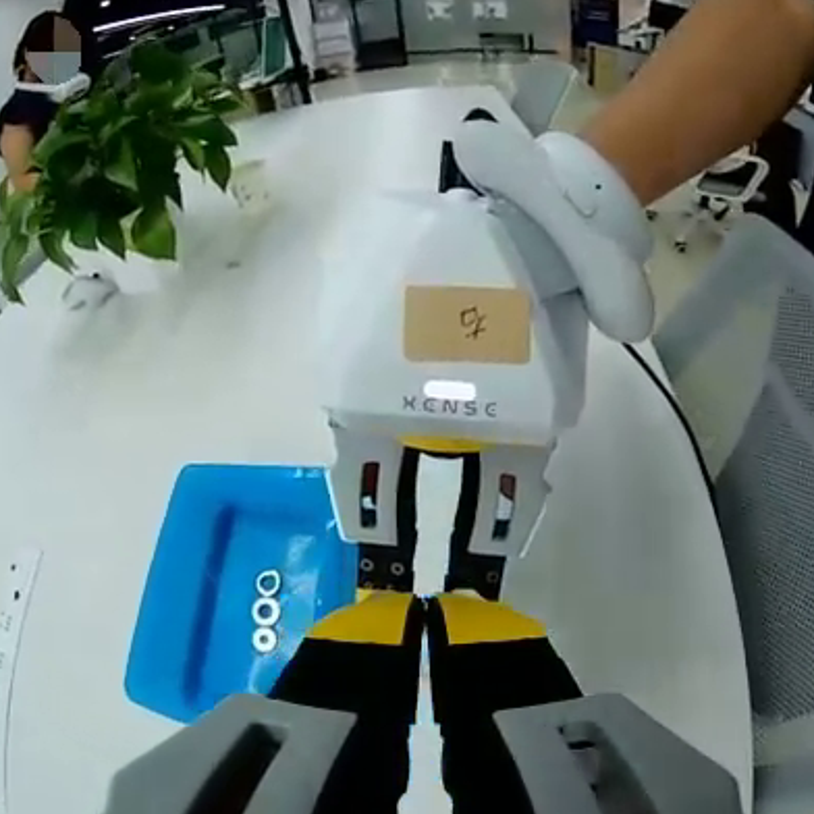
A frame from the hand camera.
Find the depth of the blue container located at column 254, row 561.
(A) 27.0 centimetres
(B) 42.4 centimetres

A

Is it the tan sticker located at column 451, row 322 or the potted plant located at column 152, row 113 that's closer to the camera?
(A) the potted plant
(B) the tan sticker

B

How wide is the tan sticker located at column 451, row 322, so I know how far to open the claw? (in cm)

1.5 centimetres.

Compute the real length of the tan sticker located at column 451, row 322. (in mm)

26 millimetres.

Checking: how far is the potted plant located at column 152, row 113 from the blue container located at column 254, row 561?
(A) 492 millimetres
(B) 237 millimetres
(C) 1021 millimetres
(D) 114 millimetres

A

